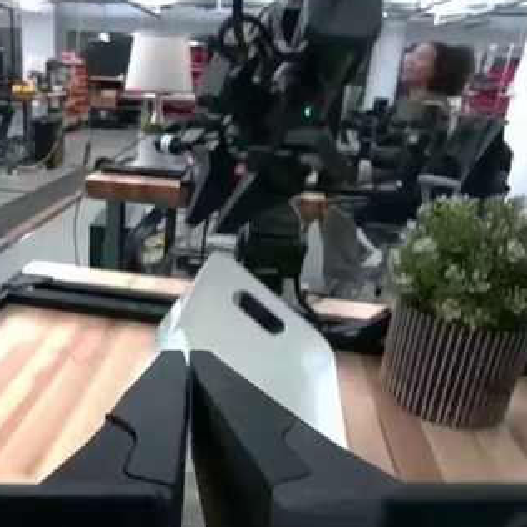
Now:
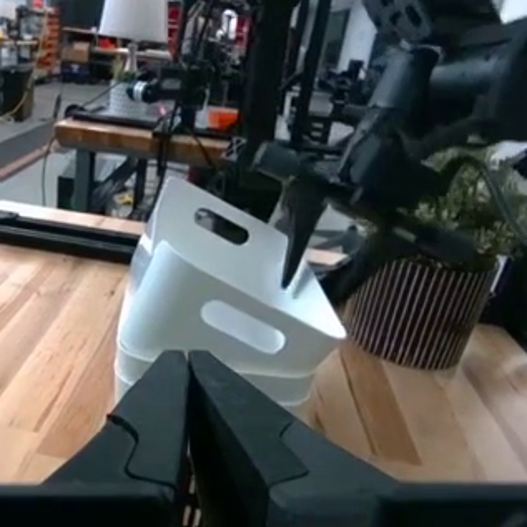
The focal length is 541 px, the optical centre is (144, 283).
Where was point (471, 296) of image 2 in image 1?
[510, 355]
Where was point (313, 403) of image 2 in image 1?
hidden
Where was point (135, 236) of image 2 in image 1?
[167, 297]
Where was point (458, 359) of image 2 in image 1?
[501, 418]
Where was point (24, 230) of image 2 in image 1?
[58, 293]
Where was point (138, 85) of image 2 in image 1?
[165, 138]
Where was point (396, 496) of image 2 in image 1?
on the gripper
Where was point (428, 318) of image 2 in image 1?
[466, 377]
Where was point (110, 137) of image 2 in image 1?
[139, 188]
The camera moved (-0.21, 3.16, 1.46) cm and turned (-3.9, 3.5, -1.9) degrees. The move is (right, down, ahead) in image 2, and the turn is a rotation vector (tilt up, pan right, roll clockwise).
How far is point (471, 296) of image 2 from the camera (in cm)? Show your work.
Match in image 1: (510, 355)
Lens distortion: small
With the camera's turn undone = (510, 355) rotated by (3.9, -3.5, 1.9) degrees = (459, 327)
Disparity in y = 327 − 296 = 31 px
Pixels from centre = 327 − 283 = 44 px
Depth = (focal length × move down − pixels from centre × move ahead) ÷ disparity = (541 × 3.16 − 44 × 1.46) ÷ 31 = (1709.56 − 64.24) ÷ 31 = 1645.32 ÷ 31 = 53.1 cm
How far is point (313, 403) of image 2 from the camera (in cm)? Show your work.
Match in image 1: hidden, so can't triangulate
Depth by eye ≈ 50.0 cm
